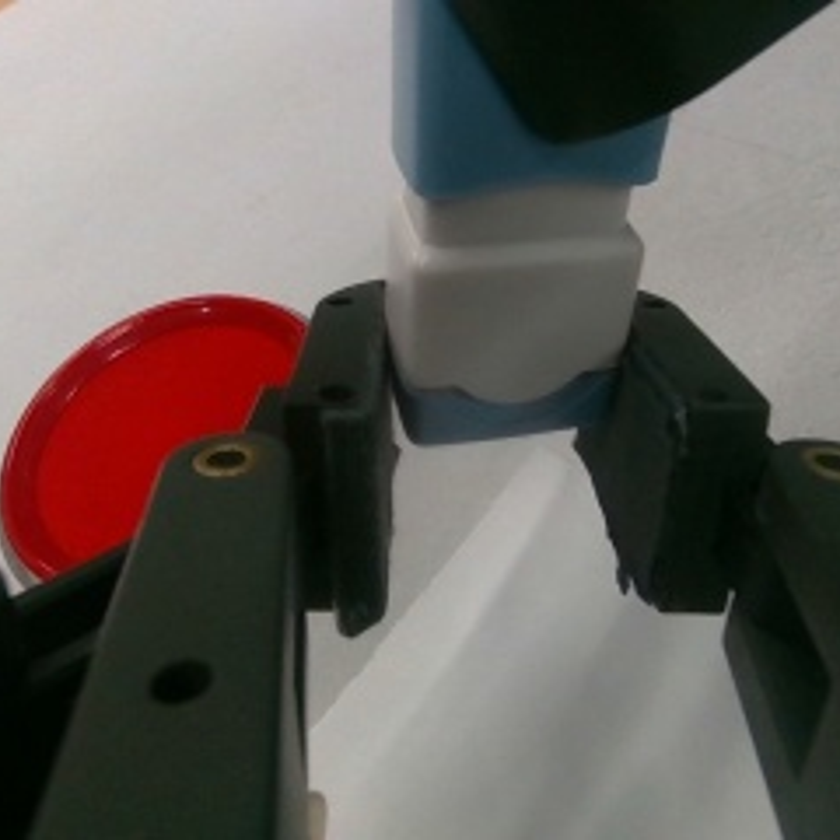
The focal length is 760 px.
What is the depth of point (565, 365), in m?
0.088
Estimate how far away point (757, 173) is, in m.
0.193
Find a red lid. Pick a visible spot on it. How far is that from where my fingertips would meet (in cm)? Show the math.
Where the fingertips would meet: pixel (471, 387), depth: about 10.8 cm
Red lid: pixel (162, 383), depth: about 17.3 cm
Forward = object depth - fingertip depth = 17.3 - 10.8 = 6.5 cm
Right of the fingertips: about -6.7 cm
Down from the fingertips: about -0.4 cm
Straight-line distance = sqrt(forward^2 + right^2 + down^2) = sqrt(6.5^2 + (-6.7)^2 + (-0.4)^2) = 9.3 cm
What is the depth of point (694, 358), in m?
0.087
